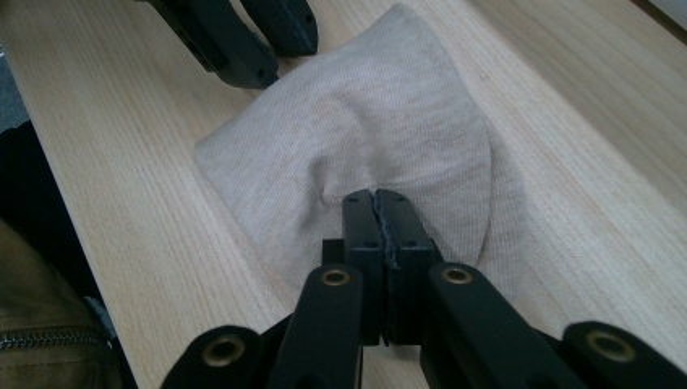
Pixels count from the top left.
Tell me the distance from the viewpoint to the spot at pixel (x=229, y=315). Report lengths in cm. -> ~11.7 cm
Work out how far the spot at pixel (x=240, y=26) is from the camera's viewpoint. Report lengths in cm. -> ~10.8 cm
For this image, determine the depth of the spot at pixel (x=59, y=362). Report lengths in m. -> ~0.171 m
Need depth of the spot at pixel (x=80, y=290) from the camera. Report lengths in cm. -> ~20.7 cm
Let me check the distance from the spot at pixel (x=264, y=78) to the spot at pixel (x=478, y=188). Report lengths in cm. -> ~7.7 cm
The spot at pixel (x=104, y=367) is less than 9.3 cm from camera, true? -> no
